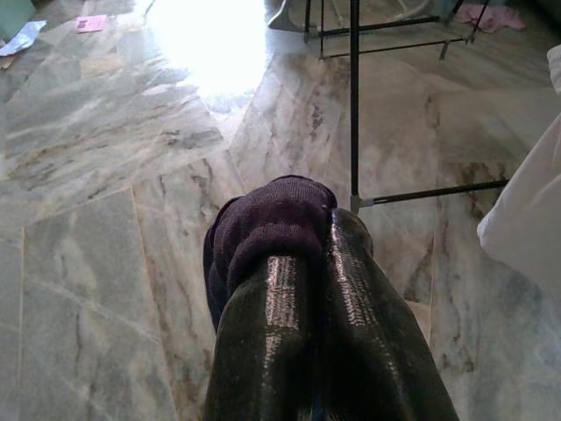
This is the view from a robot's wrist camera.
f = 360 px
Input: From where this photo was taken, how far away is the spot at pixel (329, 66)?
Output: approximately 49.4 inches
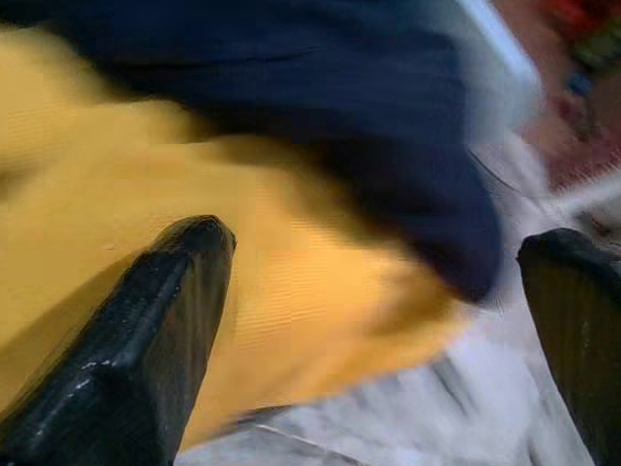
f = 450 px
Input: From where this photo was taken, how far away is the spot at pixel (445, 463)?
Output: approximately 39.9 inches
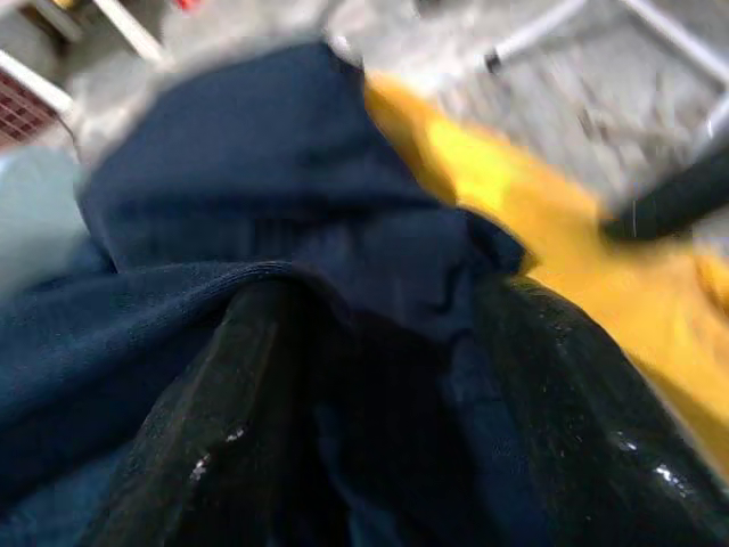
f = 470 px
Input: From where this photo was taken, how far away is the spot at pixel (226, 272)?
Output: approximately 3.5 inches
